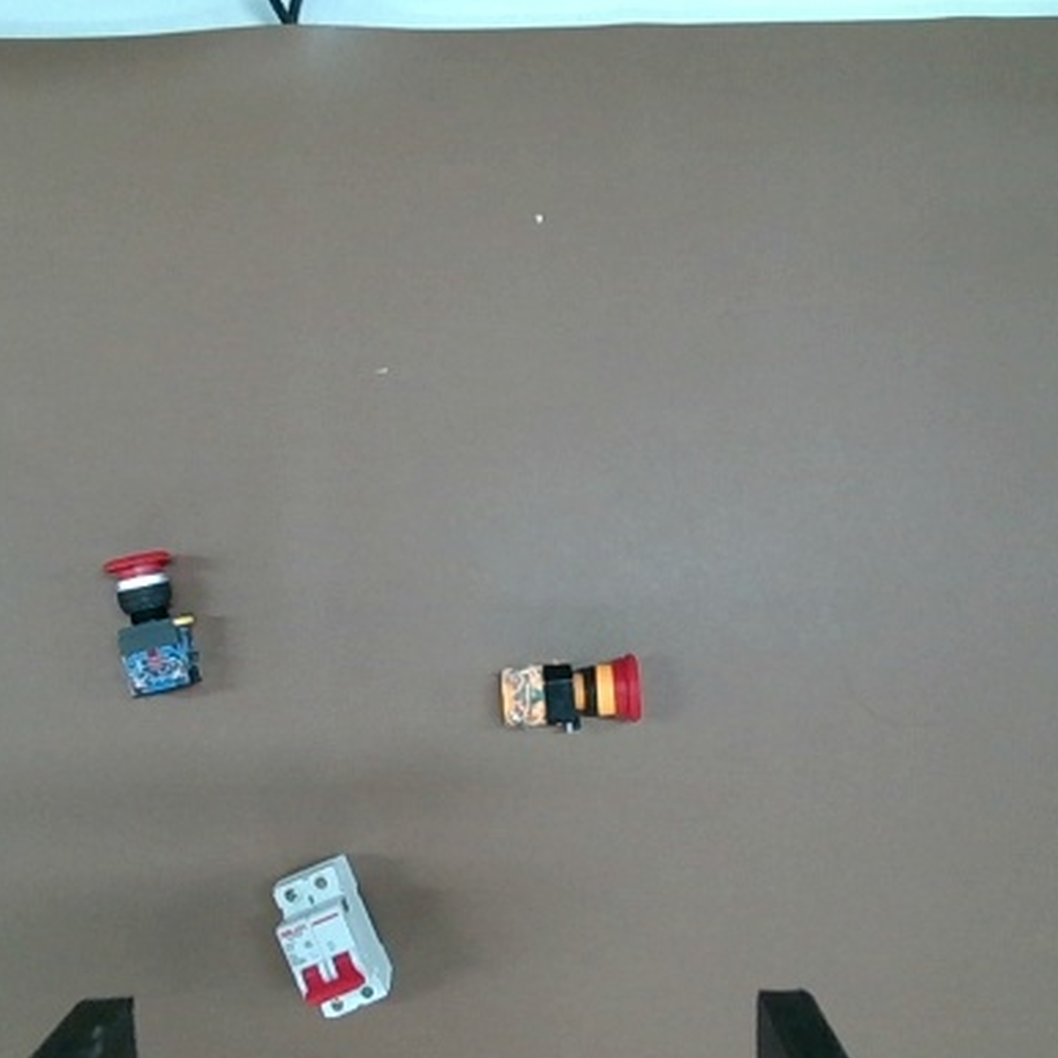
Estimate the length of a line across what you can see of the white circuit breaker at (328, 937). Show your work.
Actual size: about 7.7 cm
Edges: (300, 870), (357, 1006)
Size in pixels = sqrt((357 - 300)^2 + (1006 - 870)^2) = 147 px
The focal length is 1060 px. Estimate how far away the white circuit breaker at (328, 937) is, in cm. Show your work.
Depth = focal length * actual size / size in pixels = 1060 * 7.7 / 147 = 55.5 cm
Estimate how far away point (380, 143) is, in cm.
61.6
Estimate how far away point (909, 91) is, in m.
0.62
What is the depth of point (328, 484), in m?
0.61
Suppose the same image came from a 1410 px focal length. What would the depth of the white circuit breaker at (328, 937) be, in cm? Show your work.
Depth = focal length * actual size / size in pixels = 1410 * 7.7 / 147 = 73.9 cm
